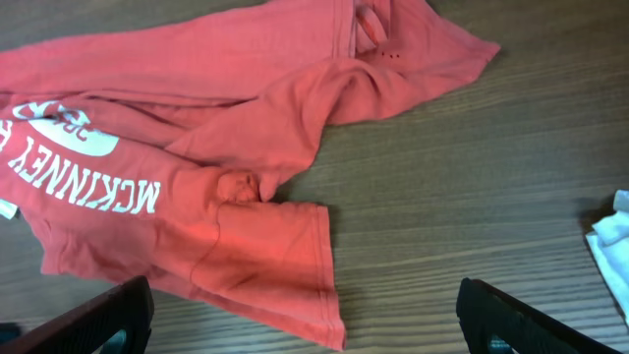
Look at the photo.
1. Looking at this image, is the white garment seen at 607,240 placed to the right or the left of the red cloth seen at 167,117?
A: right
B: left
A
2. Taking the red cloth seen at 167,117 as the starting point, is the white garment seen at 607,240 up or down in the frame?
A: up
B: down
B
